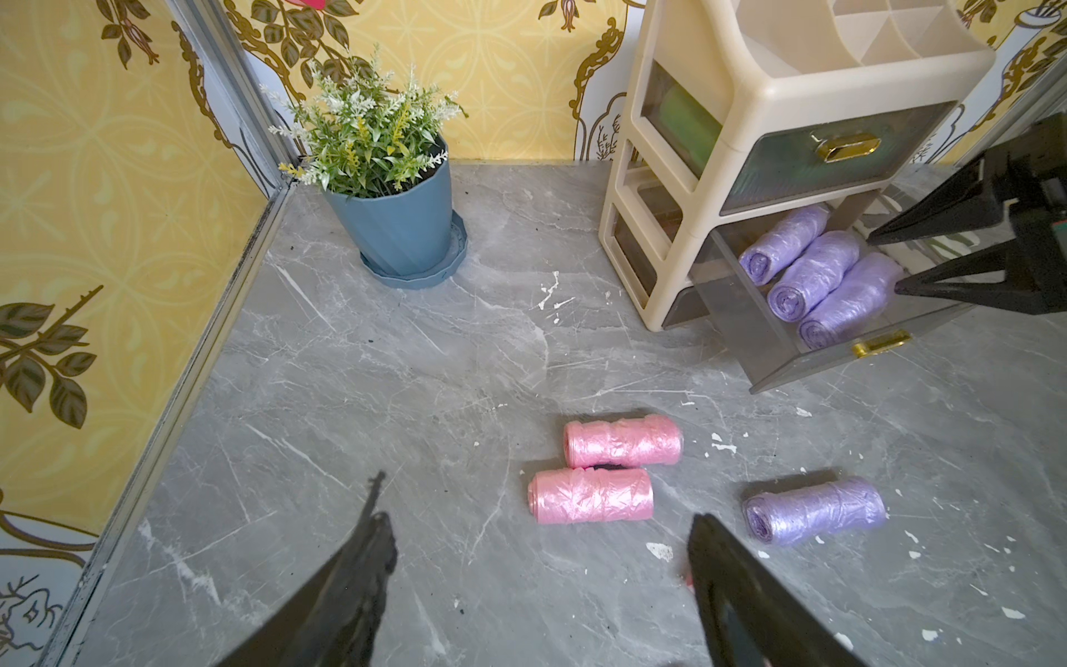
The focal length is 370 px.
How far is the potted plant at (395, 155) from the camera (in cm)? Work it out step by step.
True size: about 14.9 cm
Endpoints: (334, 211), (455, 103)
Apparent size = sqrt((455 - 334)^2 + (211 - 103)^2) = 162 px
Depth = focal length * true size / apparent size = 370 * 14.9 / 162 = 34.0 cm
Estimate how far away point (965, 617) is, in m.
0.29
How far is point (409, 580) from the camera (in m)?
0.29
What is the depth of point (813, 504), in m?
0.31
